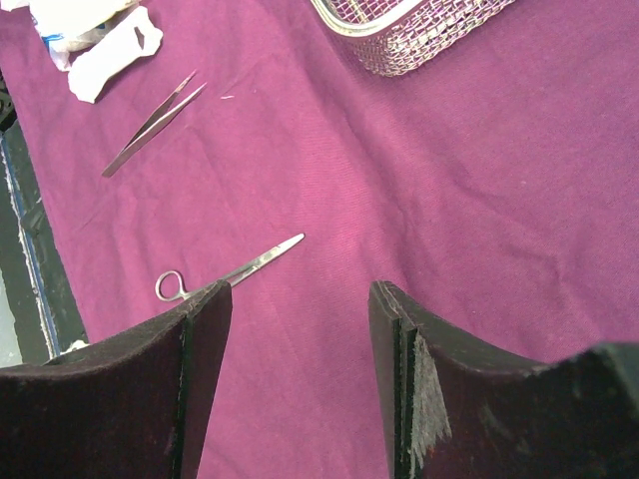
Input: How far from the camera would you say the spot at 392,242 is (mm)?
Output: 241
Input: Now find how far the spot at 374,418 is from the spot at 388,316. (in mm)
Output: 155
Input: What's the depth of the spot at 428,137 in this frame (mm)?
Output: 236
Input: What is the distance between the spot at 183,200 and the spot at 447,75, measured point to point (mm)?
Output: 216
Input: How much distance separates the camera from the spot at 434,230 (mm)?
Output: 230
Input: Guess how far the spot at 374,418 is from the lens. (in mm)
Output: 238
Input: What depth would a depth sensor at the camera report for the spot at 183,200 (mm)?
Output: 319
